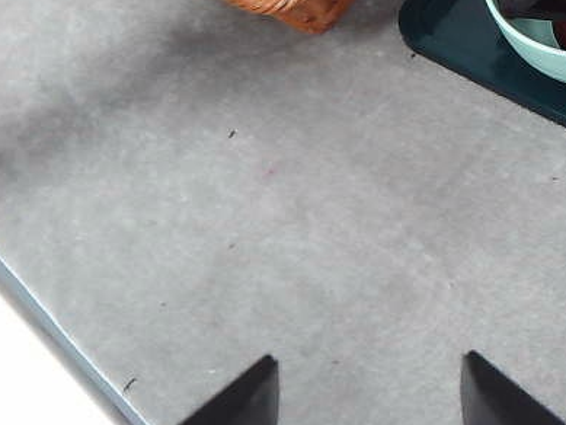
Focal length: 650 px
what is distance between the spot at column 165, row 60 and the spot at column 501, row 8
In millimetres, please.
About 247 millimetres.
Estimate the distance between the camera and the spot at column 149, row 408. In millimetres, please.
About 356 millimetres.
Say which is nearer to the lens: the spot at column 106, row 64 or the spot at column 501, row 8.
The spot at column 501, row 8.
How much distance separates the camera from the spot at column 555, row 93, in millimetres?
About 334 millimetres.
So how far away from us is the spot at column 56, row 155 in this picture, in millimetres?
About 471 millimetres.
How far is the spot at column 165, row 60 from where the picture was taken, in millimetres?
About 471 millimetres.
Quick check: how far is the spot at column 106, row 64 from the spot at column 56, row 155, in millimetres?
About 76 millimetres.
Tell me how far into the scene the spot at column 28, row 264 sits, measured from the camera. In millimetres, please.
About 436 millimetres.
